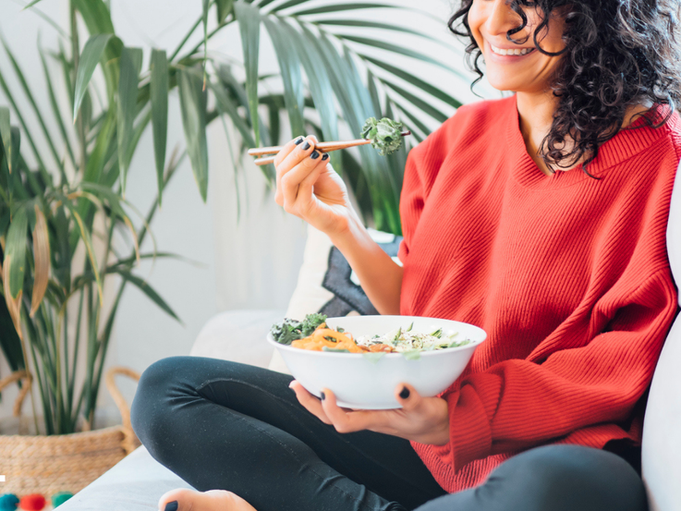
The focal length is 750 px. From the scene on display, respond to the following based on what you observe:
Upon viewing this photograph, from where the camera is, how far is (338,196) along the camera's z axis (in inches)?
42.3

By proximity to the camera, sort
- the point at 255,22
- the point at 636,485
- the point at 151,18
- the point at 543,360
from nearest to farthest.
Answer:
the point at 636,485 < the point at 543,360 < the point at 255,22 < the point at 151,18

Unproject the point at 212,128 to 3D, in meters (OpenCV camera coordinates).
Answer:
(-0.33, -0.33, 1.99)

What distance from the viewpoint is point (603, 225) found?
2.86 feet

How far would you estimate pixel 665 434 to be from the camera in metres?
0.66

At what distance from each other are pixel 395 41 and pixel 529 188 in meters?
1.05

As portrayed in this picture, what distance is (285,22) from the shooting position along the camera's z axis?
57.5 inches

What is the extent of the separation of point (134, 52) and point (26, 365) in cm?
66

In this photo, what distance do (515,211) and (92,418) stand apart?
1.13m

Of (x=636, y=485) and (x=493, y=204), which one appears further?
(x=493, y=204)

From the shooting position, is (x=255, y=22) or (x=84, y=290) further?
(x=84, y=290)

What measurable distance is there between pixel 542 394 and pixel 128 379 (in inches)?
60.2

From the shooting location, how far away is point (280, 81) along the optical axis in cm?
194

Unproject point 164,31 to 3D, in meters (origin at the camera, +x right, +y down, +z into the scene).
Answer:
(-0.44, -0.57, 1.94)

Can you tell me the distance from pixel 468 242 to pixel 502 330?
154 mm

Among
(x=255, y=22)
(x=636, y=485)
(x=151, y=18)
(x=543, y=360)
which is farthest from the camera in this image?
(x=151, y=18)

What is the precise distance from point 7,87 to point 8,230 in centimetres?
49

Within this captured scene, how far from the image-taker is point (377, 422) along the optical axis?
746 millimetres

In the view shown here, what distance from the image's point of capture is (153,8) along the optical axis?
196 centimetres

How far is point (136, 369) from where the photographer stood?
206 centimetres

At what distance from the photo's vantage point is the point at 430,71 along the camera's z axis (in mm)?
1879

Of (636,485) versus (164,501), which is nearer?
(636,485)

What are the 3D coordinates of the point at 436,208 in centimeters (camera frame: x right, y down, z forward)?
(14, -7, 107)
